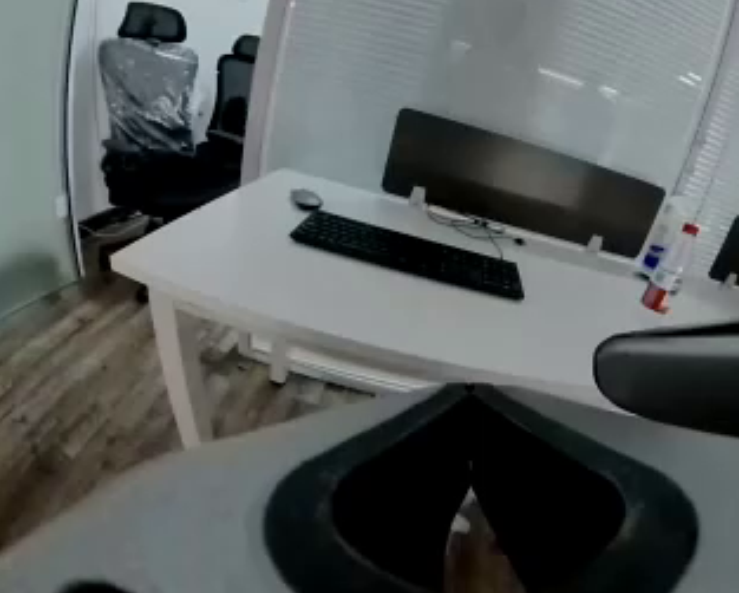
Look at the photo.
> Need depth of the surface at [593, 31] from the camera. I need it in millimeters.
626 millimeters
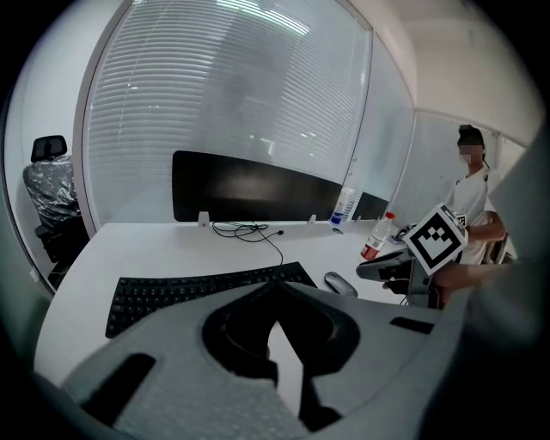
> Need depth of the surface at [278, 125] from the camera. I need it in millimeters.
436 millimeters
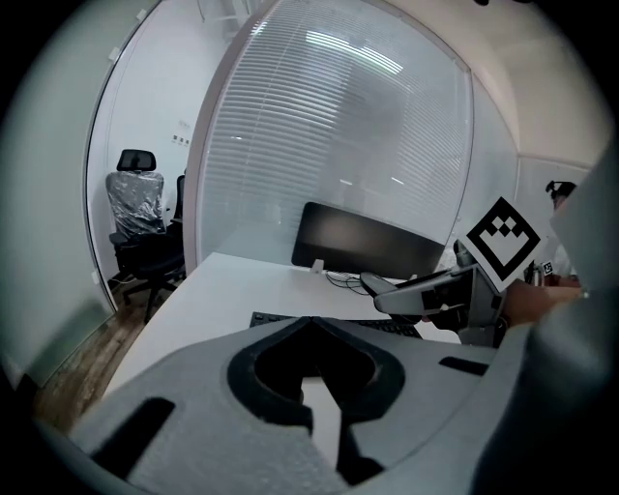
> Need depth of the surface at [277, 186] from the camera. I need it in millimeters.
471 millimeters
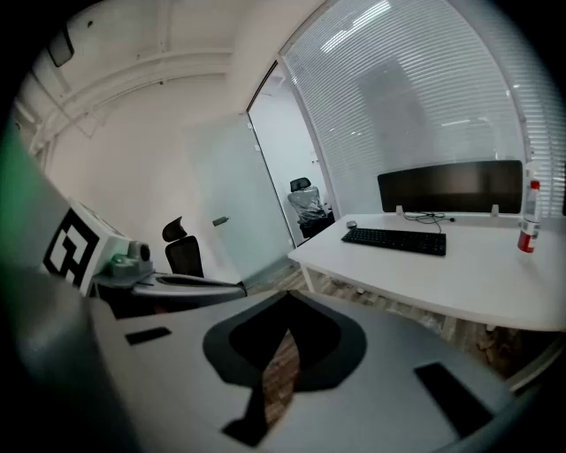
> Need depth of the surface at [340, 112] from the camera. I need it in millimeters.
697 millimeters
